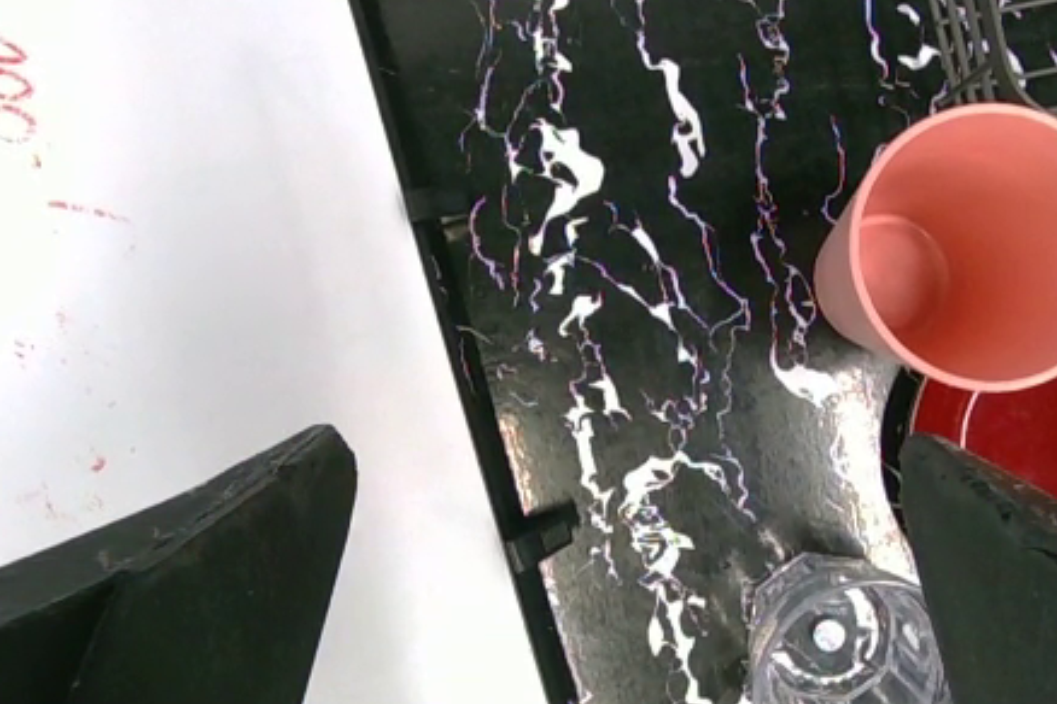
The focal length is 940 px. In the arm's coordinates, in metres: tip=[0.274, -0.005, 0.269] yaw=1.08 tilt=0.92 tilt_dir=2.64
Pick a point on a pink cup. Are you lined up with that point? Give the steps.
Pink cup: pixel (990, 244)
Where the gripper would land, going straight down: (632, 403)
Error right in the picture ≈ 0.136 m
Error up in the picture ≈ 0.062 m
Picture right, in the arm's axes = (cos(yaw), sin(yaw)) = (cos(1.08), sin(1.08)) = (0.471, 0.882)
Picture up, in the arm's axes = (-sin(yaw), cos(yaw)) = (-0.882, 0.471)
Move = error right × picture right + error up × picture up = 0.136 × (0.471, 0.882) + 0.062 × (-0.882, 0.471) = (0.009, 0.149) m
Target = tip + move = (0.274, -0.005) + (0.009, 0.149) = (0.283, 0.144) m
Distance to move = √(0.009² + 0.149²) = 0.149 m
Lined up (within 0.02 m)? 0.149 ≥ 0.02, so no
